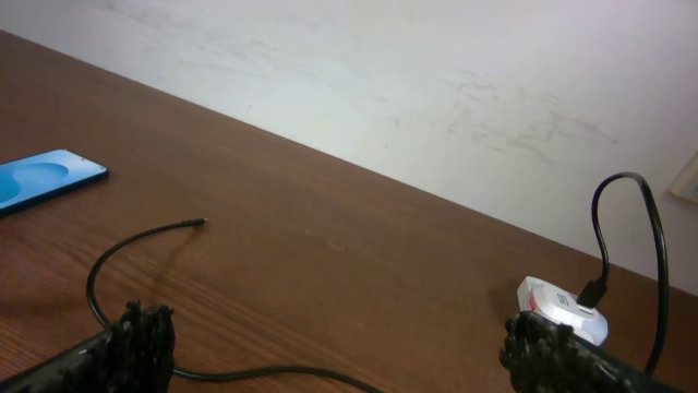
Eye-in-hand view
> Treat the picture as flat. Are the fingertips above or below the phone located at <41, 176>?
below
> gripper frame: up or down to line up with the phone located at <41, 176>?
down
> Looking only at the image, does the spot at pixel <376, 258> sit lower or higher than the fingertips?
higher
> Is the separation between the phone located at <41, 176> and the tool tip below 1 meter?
yes
